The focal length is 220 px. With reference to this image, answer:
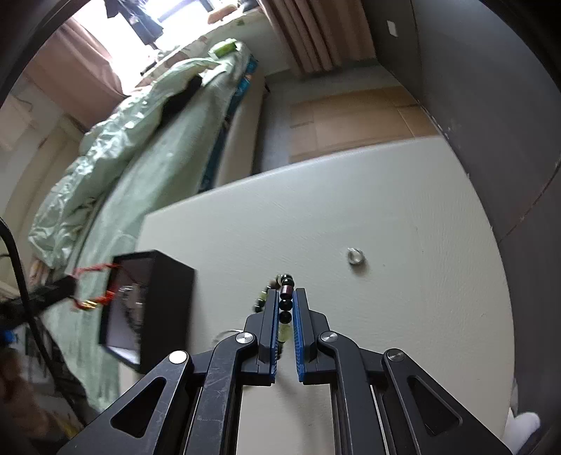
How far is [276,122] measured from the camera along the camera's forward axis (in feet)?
3.469

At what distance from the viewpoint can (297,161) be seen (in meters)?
0.863

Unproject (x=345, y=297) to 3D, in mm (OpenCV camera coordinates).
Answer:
(46, 42, 152)

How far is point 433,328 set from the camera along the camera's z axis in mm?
114

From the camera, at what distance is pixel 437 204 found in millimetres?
146

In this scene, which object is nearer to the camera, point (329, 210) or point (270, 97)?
point (329, 210)

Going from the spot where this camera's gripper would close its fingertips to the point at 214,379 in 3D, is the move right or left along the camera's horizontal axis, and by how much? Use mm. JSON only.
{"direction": "left", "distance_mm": 23}

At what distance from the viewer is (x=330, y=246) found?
0.174 m

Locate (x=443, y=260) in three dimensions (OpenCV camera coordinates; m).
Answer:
(0.120, 0.014, 0.129)

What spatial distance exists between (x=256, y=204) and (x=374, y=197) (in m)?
0.119

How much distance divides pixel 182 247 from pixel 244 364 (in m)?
0.210

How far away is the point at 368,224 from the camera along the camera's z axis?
167mm

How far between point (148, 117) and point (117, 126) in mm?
572

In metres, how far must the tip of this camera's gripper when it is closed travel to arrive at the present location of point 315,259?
0.056

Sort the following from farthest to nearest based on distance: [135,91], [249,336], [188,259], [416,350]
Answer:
[135,91], [188,259], [416,350], [249,336]

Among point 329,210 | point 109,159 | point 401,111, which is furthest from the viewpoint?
point 401,111

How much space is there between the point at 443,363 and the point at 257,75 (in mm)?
1497

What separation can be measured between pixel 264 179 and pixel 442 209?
18.5 cm

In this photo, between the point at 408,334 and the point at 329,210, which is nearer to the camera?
the point at 408,334

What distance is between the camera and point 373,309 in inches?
5.50

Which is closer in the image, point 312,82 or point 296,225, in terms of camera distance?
point 296,225

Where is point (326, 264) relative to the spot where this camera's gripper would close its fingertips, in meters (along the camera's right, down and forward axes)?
(0.033, -0.018, 0.040)

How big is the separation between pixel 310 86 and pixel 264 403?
1.517 meters

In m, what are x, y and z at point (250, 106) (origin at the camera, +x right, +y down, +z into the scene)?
(-0.155, -0.634, 0.862)

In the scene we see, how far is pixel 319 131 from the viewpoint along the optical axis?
0.896m

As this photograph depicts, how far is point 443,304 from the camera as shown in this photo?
11.8 centimetres

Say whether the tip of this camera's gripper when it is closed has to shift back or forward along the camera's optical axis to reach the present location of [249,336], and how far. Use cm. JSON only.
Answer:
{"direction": "back", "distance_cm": 5.1}
